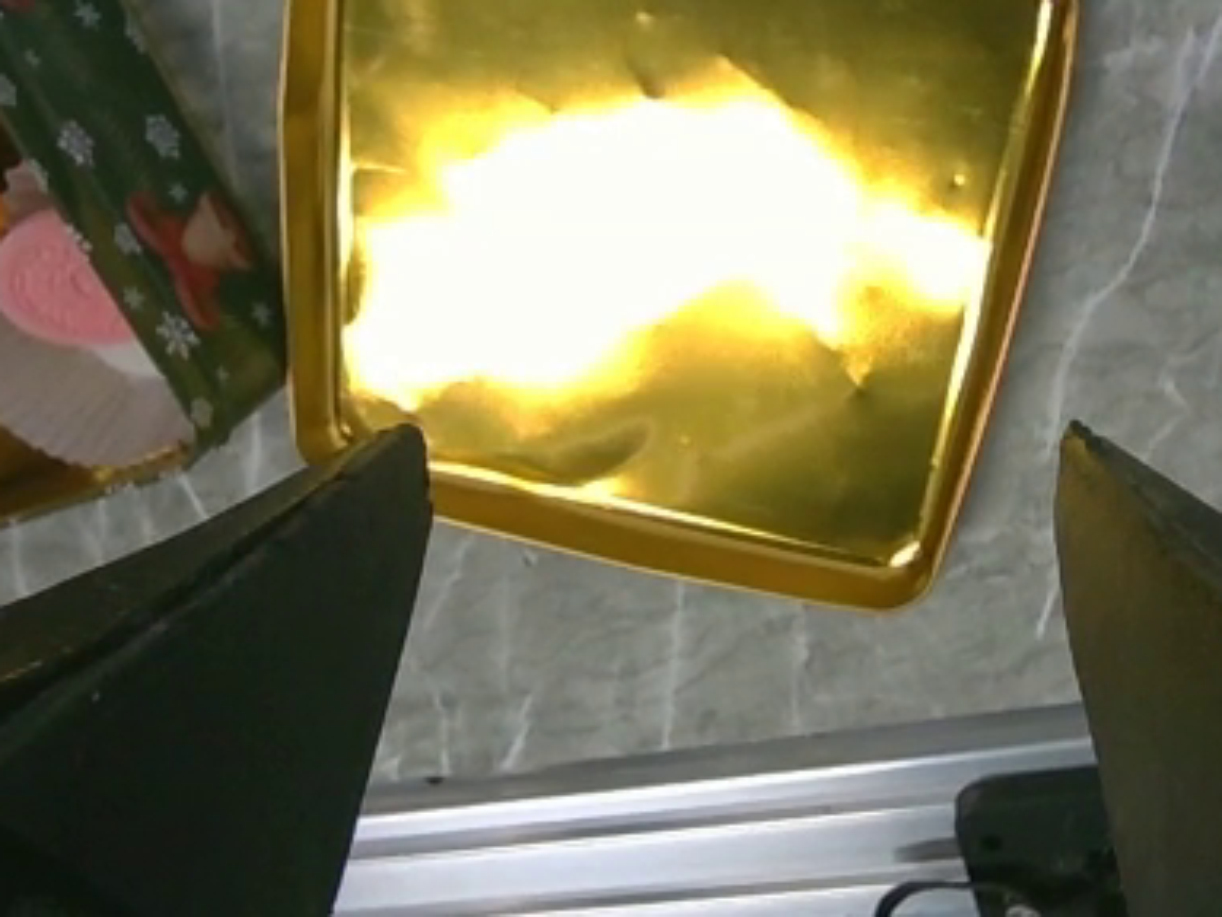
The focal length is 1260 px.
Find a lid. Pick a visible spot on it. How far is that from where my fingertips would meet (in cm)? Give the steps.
Where the fingertips would meet: pixel (733, 461), depth ≈ 14.9 cm
Lid: pixel (666, 144), depth ≈ 29.9 cm
Forward = object depth - fingertip depth = 29.9 - 14.9 = 15.0 cm
Right of the fingertips ≈ -2.1 cm
Down from the fingertips ≈ -5.7 cm
Total distance = √(forward² + right² + down²) = √(15.0² + (-2.1)² + (-5.7)²) = 16.2 cm
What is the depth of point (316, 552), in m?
0.115
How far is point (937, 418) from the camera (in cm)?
31.6
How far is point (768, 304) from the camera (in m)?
0.311
